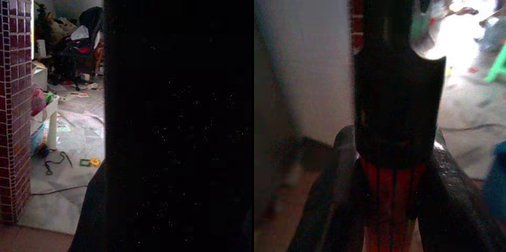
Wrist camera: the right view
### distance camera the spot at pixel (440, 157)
about 0.067 meters

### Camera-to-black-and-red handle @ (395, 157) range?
about 0.059 meters

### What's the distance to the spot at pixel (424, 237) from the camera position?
about 0.071 meters

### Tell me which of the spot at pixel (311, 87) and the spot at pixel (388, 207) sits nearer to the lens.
the spot at pixel (388, 207)

